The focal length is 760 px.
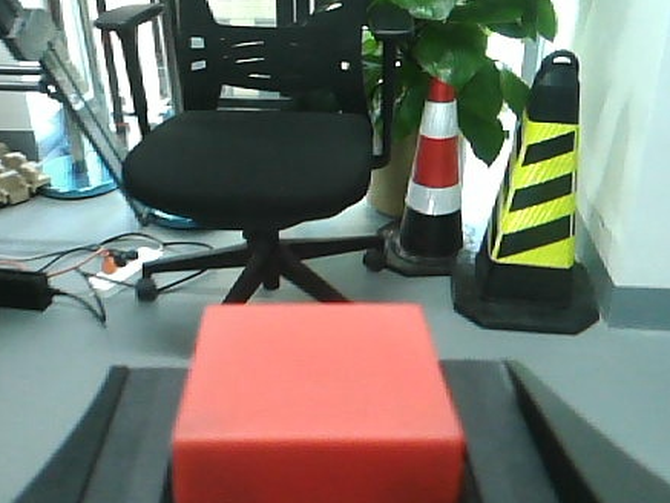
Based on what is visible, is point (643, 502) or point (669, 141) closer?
point (643, 502)

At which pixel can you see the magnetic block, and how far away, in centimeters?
[318, 456], 8.3 centimeters

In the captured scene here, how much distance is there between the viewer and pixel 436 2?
5.549ft

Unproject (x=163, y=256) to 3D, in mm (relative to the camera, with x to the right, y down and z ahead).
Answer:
(-473, 15, 2093)

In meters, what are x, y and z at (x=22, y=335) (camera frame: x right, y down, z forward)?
(-0.731, 0.195, 1.784)

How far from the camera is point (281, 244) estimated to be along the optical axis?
177.8 centimetres

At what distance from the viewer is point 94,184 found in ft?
8.09

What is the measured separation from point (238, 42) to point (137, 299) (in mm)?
691

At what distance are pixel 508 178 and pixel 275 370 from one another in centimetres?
170.3

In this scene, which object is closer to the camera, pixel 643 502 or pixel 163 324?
pixel 643 502

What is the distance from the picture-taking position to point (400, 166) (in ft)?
6.94

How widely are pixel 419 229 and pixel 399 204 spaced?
19.2cm

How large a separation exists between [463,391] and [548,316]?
1.76m

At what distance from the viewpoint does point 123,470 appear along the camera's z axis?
89 mm

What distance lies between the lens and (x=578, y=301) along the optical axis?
1.85 m

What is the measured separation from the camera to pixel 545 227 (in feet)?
5.75

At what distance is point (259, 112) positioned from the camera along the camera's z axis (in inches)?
69.88
